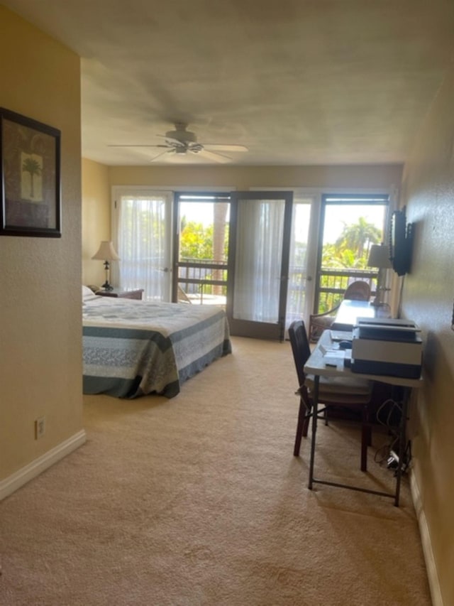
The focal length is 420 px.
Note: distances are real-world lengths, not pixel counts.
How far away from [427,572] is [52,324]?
2260mm

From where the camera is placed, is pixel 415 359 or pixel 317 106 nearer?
pixel 415 359

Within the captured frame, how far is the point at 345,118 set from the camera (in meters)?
3.46

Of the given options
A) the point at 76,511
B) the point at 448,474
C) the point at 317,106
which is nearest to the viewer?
the point at 448,474

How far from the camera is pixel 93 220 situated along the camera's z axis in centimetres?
631

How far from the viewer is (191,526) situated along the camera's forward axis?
2072 millimetres

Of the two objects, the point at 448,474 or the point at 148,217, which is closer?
the point at 448,474

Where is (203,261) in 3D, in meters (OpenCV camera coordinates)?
(-0.36, -0.65, 6.54)

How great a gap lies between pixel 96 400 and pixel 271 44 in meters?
2.92

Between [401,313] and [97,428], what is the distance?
274 cm

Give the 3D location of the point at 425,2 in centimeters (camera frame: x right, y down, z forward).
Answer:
(85, -128, 180)

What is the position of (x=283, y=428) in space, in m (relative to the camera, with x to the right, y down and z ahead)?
(0.43, 0.96, 3.22)

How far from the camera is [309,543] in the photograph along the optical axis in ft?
6.50

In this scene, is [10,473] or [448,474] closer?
[448,474]

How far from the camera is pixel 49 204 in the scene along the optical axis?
7.79 ft

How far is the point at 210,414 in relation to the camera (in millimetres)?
3426

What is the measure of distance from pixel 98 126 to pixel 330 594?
4.06 metres

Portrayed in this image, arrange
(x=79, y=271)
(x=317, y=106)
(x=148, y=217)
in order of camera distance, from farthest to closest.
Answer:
(x=148, y=217)
(x=317, y=106)
(x=79, y=271)

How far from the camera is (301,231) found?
6.01 metres

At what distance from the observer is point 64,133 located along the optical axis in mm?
2469

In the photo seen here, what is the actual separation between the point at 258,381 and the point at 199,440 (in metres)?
1.43

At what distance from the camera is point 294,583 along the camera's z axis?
5.74 feet

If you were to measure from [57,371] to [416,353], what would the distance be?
2.04 metres
